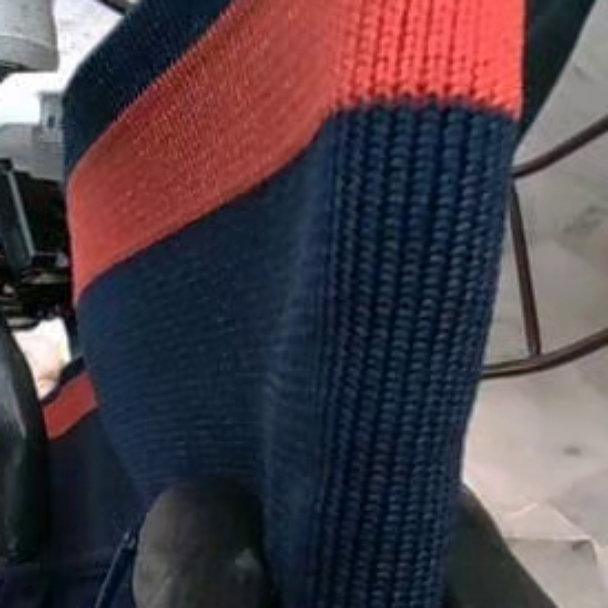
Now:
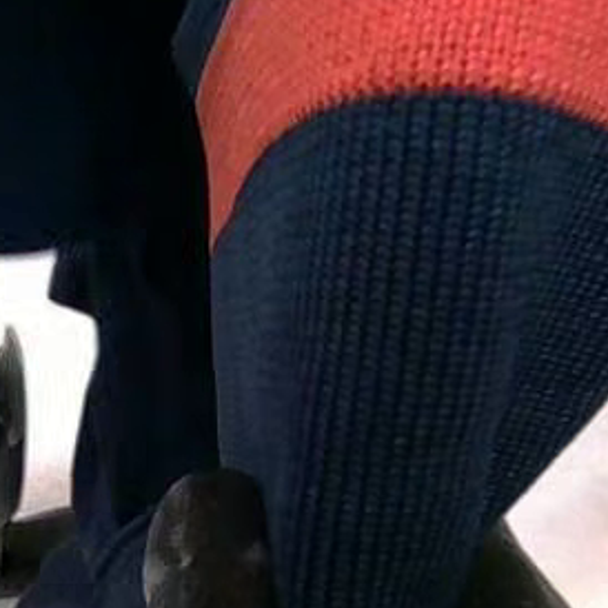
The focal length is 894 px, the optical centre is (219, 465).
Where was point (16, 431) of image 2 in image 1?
out of view
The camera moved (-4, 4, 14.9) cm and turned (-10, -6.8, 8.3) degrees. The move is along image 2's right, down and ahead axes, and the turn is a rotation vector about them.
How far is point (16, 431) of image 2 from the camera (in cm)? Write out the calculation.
Match in image 1: out of view, so can't triangulate
Estimated depth: about 46.8 cm
